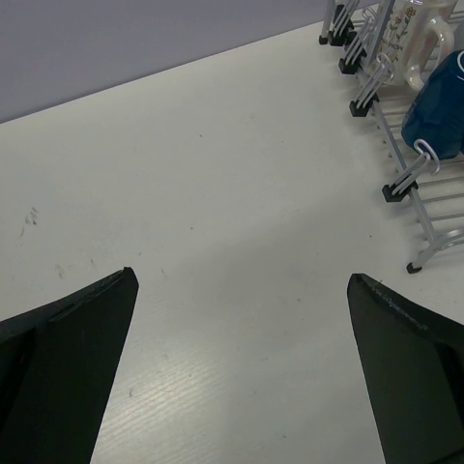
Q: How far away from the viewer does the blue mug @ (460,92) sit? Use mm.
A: 396 mm
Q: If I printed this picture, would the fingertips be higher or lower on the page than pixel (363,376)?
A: Higher
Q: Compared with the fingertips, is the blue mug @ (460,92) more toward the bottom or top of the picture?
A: Top
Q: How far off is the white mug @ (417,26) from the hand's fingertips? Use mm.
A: 450 mm
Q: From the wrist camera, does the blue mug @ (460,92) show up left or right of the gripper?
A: Right
